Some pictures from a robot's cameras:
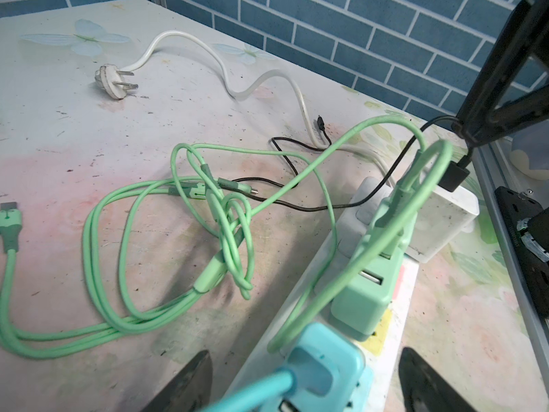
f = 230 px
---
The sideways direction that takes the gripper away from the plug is right.
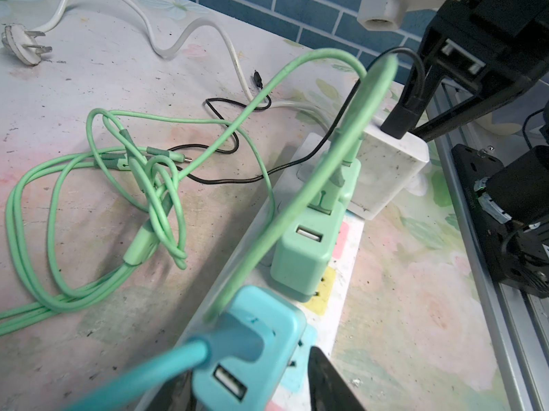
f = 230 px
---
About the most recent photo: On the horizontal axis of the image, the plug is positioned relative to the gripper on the left.
